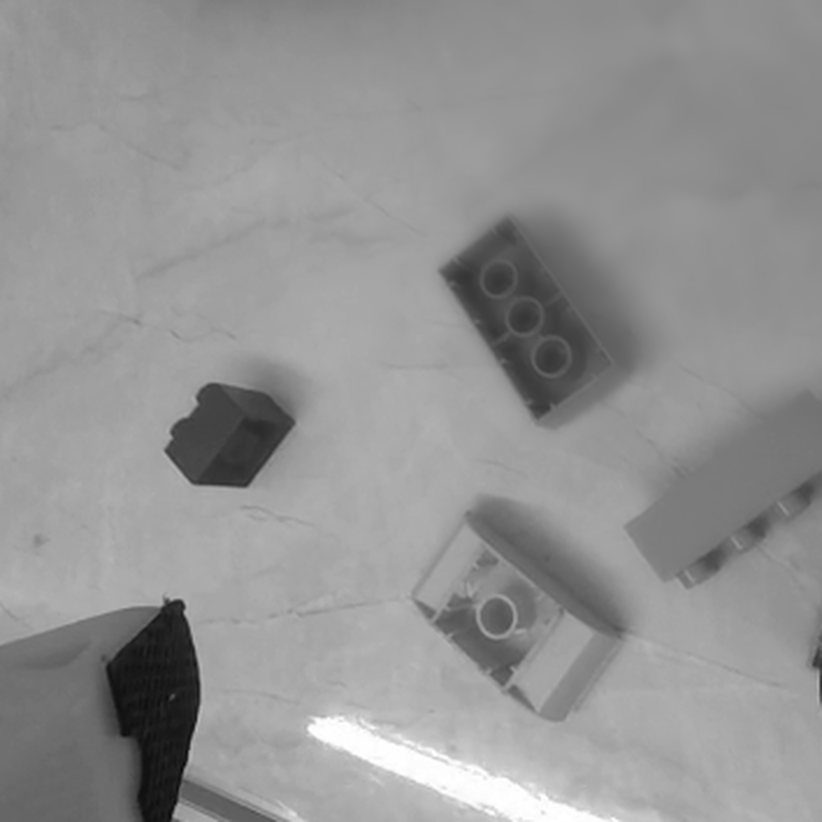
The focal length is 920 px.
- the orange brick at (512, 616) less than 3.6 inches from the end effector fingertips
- No
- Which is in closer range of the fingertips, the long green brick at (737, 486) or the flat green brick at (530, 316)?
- The long green brick
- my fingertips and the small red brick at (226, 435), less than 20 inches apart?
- Yes
